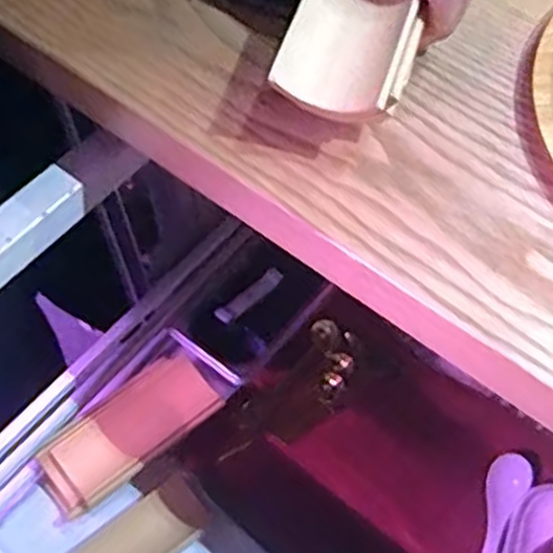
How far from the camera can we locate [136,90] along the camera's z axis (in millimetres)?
461

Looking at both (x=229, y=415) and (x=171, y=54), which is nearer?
(x=171, y=54)

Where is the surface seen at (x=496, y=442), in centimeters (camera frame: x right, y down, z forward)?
(22.5, 17.0, 75.4)

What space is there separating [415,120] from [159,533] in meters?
0.486

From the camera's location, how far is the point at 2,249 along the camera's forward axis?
0.504 metres

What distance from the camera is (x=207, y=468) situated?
0.752 m

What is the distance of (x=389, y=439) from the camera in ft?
2.520

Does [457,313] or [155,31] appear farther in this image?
[155,31]

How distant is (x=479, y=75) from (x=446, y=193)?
0.092m

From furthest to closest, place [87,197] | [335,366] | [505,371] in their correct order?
[335,366] > [87,197] > [505,371]

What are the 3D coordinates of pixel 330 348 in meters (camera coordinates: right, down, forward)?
(0.059, 0.078, 0.816)

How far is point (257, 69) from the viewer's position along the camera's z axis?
0.469m

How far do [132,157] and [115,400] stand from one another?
11.19 inches

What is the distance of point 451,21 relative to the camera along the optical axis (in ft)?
1.367

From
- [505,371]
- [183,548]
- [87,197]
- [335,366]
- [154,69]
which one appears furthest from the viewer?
[335,366]

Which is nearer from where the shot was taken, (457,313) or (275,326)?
(457,313)

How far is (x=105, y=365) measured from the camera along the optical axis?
0.771 m

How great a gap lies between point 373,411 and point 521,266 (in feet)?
1.362

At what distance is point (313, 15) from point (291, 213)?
0.108 meters

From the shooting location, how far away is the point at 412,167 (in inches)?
17.02

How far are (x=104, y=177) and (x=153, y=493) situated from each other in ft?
1.104

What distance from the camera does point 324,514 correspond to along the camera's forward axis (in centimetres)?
73.2

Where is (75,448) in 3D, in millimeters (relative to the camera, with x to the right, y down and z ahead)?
(-192, 166, 726)
